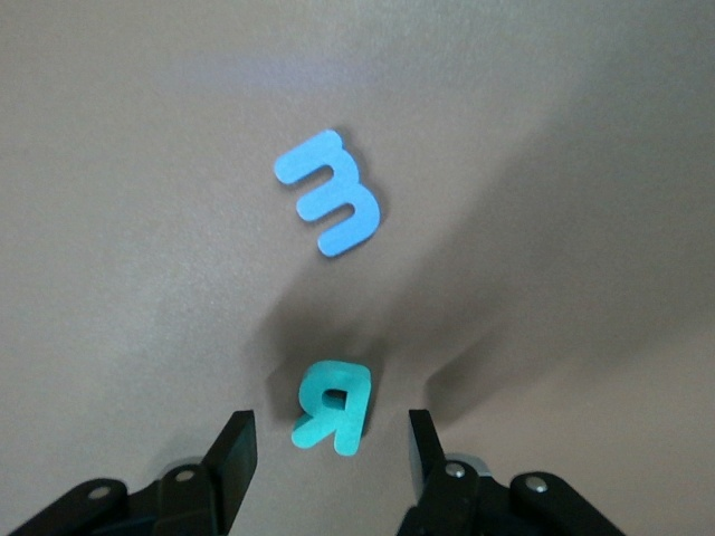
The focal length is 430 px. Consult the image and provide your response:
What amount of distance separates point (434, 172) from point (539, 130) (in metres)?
0.037

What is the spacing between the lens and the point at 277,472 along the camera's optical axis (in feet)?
0.587

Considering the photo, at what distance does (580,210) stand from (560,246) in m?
0.014

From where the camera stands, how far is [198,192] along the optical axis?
15.2cm

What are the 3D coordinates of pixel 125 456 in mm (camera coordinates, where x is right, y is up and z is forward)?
(-99, -79, 180)

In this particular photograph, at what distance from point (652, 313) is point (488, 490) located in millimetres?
95

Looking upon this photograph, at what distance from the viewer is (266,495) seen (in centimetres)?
18.2

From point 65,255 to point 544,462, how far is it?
0.202 metres

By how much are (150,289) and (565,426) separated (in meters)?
0.168

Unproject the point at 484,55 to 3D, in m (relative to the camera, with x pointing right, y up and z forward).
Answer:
(0.040, 0.069, 0.138)

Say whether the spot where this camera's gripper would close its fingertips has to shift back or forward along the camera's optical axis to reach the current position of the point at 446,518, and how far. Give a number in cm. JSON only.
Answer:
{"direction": "back", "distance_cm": 7.6}

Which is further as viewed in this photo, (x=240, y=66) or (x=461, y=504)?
(x=240, y=66)

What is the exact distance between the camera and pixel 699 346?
15.8 cm

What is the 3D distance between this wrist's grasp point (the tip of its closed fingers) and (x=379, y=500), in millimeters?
45

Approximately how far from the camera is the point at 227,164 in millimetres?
149

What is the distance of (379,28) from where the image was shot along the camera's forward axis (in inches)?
5.40

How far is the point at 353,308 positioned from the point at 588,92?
107 mm

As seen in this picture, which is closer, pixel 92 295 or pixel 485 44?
pixel 485 44

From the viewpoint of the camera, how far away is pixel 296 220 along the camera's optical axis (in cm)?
15.3

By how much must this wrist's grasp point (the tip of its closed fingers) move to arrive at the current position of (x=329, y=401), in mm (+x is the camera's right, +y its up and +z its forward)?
(-1, 10, 1)

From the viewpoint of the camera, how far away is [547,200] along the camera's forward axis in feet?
0.484

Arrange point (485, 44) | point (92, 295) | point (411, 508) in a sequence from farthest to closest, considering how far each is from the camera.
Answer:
point (92, 295) > point (485, 44) > point (411, 508)

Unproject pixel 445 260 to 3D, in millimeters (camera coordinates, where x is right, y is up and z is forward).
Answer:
(30, 3, 154)

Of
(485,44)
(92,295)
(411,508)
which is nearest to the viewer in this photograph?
(411,508)

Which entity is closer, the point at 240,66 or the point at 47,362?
the point at 240,66

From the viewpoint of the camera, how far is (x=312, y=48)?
0.139 metres

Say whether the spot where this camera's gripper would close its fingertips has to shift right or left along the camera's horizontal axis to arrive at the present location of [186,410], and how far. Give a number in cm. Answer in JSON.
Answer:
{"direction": "left", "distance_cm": 5.9}
